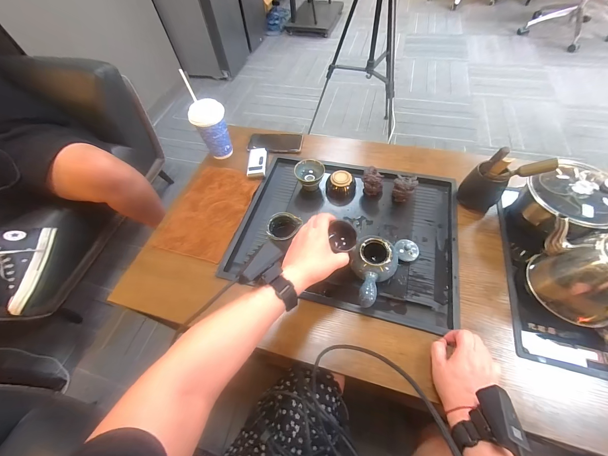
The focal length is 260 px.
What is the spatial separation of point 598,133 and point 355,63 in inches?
60.98

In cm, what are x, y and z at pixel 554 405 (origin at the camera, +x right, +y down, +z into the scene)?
(38.2, 27.0, 39.3)

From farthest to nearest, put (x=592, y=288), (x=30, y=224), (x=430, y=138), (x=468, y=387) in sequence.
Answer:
(x=430, y=138) → (x=30, y=224) → (x=592, y=288) → (x=468, y=387)

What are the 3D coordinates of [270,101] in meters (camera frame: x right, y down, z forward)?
(-0.229, -0.875, 1.786)

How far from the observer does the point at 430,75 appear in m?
1.787

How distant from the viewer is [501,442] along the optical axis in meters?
0.294

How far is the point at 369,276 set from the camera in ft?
1.565

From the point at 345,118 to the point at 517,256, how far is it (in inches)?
50.37

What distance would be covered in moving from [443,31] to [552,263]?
242.6cm

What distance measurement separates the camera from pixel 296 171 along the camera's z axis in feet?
2.097

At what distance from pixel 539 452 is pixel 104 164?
1530 millimetres

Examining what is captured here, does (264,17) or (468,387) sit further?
(264,17)

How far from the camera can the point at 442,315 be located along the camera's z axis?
49.7cm

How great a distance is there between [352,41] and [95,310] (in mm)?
2365

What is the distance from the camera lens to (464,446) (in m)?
0.326

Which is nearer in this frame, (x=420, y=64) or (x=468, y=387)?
(x=468, y=387)

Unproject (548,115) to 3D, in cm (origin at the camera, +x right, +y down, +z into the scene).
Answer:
(136.8, -63.0, 144.6)

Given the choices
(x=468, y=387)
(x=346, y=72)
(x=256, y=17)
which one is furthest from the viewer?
(x=256, y=17)

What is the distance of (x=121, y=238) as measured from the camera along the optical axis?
1119 mm

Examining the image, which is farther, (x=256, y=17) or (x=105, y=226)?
(x=256, y=17)

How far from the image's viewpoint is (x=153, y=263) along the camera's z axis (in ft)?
1.882

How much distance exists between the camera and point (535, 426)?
38.4cm

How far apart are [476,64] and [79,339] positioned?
271.8 centimetres
